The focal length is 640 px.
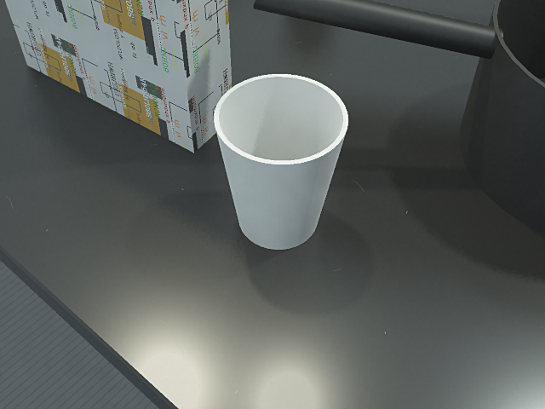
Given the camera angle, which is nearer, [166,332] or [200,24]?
[166,332]

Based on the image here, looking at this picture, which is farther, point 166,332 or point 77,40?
point 77,40

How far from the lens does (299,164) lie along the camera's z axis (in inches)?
14.76

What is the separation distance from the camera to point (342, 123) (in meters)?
0.398

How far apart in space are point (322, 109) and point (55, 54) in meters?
0.259

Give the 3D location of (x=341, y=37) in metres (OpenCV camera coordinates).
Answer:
(0.067, -0.164, 0.625)

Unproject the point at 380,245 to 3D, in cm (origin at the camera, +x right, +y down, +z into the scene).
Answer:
(7.8, 3.0, 46.1)

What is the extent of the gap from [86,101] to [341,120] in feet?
0.862

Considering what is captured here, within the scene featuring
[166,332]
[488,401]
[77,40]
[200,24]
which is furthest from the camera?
[77,40]

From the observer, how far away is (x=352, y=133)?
53.7 cm

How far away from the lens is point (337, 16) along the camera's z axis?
1.403ft

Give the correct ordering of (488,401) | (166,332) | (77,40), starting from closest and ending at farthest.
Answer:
1. (488,401)
2. (166,332)
3. (77,40)

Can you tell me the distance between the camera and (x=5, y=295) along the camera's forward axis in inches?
50.95

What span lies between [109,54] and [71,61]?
6.0 centimetres

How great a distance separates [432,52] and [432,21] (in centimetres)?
18.6

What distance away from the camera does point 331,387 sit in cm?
39.1

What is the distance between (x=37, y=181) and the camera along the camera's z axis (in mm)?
497

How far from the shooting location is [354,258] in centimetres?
45.3

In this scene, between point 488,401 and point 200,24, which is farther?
point 200,24

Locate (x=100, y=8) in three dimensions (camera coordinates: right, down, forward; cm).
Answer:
(-12.6, -14.3, 46.7)

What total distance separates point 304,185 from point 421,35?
0.453 ft

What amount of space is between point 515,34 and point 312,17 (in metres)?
0.203

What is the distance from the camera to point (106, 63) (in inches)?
20.05
